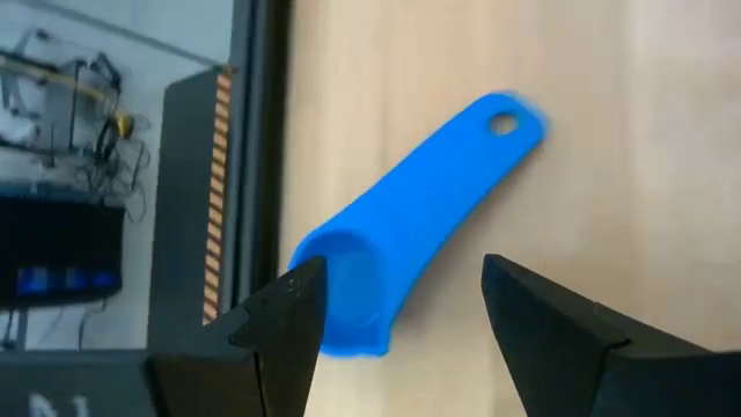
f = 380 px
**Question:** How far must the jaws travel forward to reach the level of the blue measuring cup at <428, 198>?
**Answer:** About 31 mm.

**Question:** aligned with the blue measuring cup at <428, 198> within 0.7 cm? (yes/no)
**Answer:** No.

